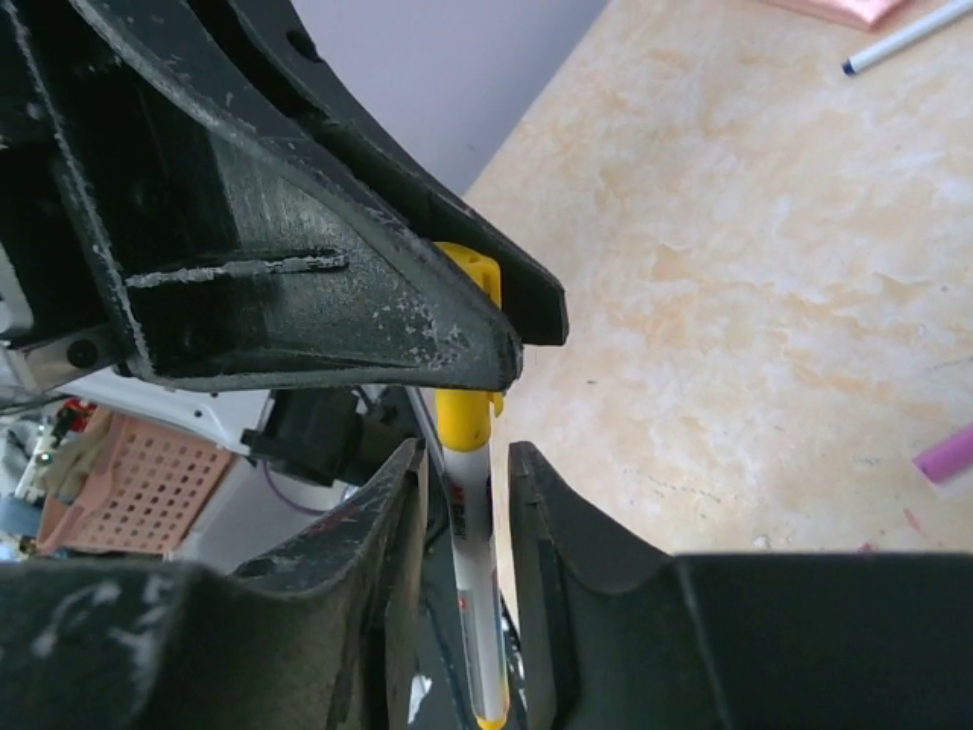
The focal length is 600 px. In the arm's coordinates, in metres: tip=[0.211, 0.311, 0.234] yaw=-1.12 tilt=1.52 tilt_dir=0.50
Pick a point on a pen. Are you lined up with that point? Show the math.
Pen: at (461, 409)
Going straight down, the gripper lands at: (471, 450)
Error right in the image: about 0.023 m
Error up in the image: about -0.009 m, after correcting for the viewing angle (in raw pixels, the point is above the landing spot)
Image right, in the arm's axes = (cos(yaw), sin(yaw)) = (cos(-1.12), sin(-1.12)) = (0.436, -0.900)
Image up, in the arm's axes = (-sin(yaw), cos(yaw)) = (0.900, 0.436)
Move = error right * image right + error up * image up = 0.023 * (0.436, -0.900) + (-0.009) * (0.900, 0.436) = (0.002, -0.025) m
New position = tip + move = (0.211, 0.311) + (0.002, -0.025) = (0.213, 0.286) m
Length of the move = sqrt(0.002^2 + (-0.025)^2) = 0.025 m
Lined up (within 0.02 m)? 0.025 >= 0.02, so no
